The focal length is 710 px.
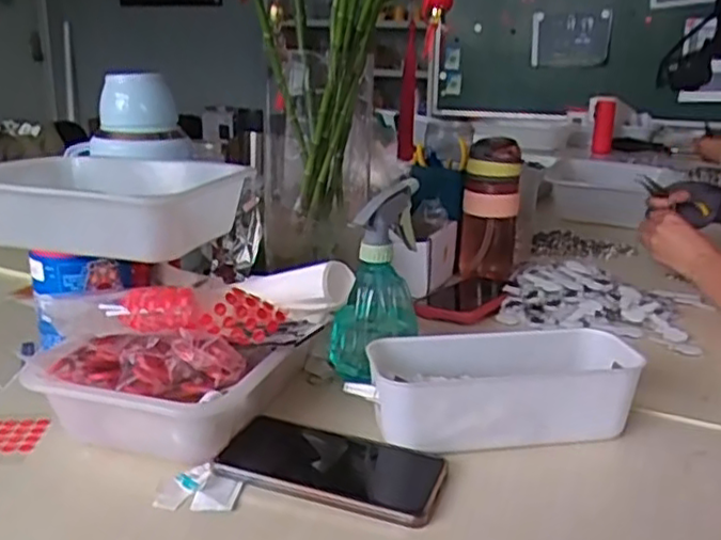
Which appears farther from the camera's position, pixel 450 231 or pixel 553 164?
pixel 553 164

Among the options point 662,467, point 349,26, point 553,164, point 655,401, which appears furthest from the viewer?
point 553,164

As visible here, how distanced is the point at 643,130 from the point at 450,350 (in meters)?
2.11

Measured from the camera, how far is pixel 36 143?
1.79 metres

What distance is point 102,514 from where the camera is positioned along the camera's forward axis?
48.0 centimetres

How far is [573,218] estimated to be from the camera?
4.453ft

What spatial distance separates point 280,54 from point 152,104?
0.711 feet

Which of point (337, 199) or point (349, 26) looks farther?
point (337, 199)

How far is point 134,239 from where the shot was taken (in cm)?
60.9

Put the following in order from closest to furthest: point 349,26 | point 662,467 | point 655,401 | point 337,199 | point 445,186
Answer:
point 662,467 → point 655,401 → point 349,26 → point 337,199 → point 445,186

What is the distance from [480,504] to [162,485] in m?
0.23

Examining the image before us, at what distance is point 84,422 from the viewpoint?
0.55 meters

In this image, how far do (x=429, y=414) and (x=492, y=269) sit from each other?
1.670 feet

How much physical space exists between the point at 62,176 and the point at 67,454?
0.31 m

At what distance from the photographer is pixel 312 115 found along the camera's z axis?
76.7 cm

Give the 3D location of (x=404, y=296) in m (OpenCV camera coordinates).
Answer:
(0.042, 0.025, 0.673)

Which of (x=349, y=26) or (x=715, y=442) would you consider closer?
(x=715, y=442)

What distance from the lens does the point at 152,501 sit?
494mm

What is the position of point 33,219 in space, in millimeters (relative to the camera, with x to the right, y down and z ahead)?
(-287, -45, 621)

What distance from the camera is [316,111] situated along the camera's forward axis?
0.75 meters

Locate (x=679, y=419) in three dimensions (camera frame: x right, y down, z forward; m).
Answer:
(0.275, 0.129, 0.606)

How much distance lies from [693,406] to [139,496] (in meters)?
0.47

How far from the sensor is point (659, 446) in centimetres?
57.4
